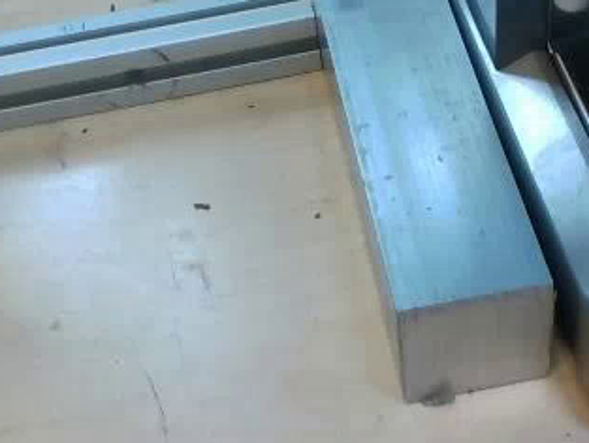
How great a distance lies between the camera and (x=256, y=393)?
1.294 feet

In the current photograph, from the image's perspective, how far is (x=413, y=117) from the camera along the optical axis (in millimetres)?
408

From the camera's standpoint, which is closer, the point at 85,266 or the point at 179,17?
the point at 85,266

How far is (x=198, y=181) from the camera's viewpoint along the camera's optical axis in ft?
1.54

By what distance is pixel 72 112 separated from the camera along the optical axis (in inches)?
19.81

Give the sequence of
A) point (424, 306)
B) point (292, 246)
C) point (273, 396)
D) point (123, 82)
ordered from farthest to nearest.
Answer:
point (123, 82), point (292, 246), point (273, 396), point (424, 306)

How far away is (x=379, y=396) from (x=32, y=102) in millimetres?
212

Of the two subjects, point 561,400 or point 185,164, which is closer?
point 561,400

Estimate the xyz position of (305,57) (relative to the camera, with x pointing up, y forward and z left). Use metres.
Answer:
(0.071, 0.504, -0.005)

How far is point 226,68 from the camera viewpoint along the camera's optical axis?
50.2 centimetres

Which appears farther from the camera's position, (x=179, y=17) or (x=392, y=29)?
(x=179, y=17)

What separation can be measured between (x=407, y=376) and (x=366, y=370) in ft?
0.09

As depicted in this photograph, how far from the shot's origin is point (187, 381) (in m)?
0.40

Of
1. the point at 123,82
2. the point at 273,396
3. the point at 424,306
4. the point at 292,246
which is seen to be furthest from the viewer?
the point at 123,82

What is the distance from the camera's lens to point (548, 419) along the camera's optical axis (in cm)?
37.2

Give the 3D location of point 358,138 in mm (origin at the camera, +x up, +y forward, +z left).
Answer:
(29, 403, -22)

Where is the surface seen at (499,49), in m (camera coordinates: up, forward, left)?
(0.062, 0.420, -0.075)

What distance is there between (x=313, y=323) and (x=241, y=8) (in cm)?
16.4

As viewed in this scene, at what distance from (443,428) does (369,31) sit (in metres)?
0.16

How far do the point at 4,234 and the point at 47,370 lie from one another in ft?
0.24

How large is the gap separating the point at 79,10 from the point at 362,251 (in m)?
0.21

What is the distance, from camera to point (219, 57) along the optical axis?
0.50 m

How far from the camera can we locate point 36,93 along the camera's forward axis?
49.9 cm
